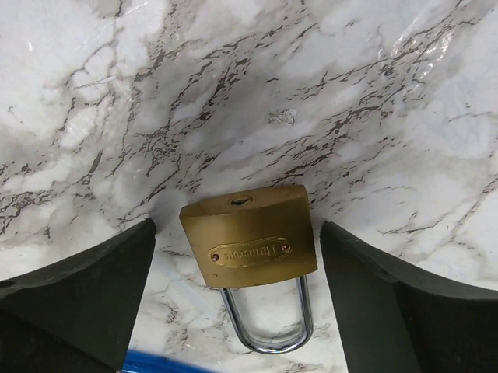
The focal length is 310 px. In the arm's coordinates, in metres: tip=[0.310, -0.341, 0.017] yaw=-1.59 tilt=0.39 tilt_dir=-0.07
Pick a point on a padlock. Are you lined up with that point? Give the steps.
Padlock: at (250, 237)
Where the gripper would land: (238, 228)
Gap right in the image ~ 0.005 m
Gap up in the image ~ 0.005 m, after correcting for the viewing angle (in raw pixels, the point is below the landing spot)
Image right, in the arm's axes = (cos(yaw), sin(yaw)) = (cos(-1.59), sin(-1.59)) = (-0.019, -1.000)
Image up, in the arm's axes = (-sin(yaw), cos(yaw)) = (1.000, -0.019)
Move = gap right * image right + gap up * image up = 0.005 * (-0.019, -1.000) + 0.005 * (1.000, -0.019) = (0.005, -0.005) m
Goal = tip + move = (0.310, -0.341) + (0.005, -0.005) = (0.315, -0.346) m
Distance to move = sqrt(0.005**2 + (-0.005)**2) = 0.007 m
Lined up (within 0.02 m)? 0.007 < 0.02, so yes
